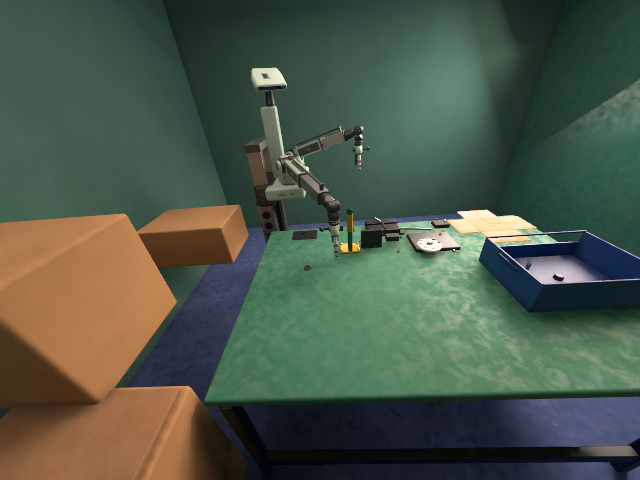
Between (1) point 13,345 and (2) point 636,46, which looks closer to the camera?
(1) point 13,345

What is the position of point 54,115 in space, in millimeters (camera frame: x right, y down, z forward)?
(-1458, -684, 1251)

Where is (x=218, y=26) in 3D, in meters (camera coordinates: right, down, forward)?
(-1.013, -2.130, 2.274)

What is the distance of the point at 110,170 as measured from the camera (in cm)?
155.2

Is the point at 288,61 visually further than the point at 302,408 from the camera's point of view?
Yes

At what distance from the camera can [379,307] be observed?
40.49 inches

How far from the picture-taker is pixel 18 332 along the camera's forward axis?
55.0 cm

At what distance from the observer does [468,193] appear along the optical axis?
10.279 feet

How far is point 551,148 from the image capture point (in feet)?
7.764

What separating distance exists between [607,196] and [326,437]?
286.2 centimetres

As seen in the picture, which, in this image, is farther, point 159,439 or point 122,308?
point 122,308

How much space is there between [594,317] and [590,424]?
79.3 centimetres

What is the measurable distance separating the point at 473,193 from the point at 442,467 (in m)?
3.074

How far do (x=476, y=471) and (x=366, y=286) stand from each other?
100.2cm

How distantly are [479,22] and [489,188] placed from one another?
1826mm

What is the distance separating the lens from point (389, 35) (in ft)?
7.511

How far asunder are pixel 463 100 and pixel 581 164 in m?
1.271

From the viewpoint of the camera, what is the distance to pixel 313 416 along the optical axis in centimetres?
132.4

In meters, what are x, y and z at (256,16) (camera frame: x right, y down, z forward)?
(-0.622, -2.188, 2.231)

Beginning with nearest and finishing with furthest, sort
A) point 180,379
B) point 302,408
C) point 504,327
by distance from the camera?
point 504,327 → point 302,408 → point 180,379

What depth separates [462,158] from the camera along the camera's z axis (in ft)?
9.496

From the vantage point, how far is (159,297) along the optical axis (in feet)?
3.256

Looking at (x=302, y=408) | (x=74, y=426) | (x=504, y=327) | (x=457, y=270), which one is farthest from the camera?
(x=302, y=408)
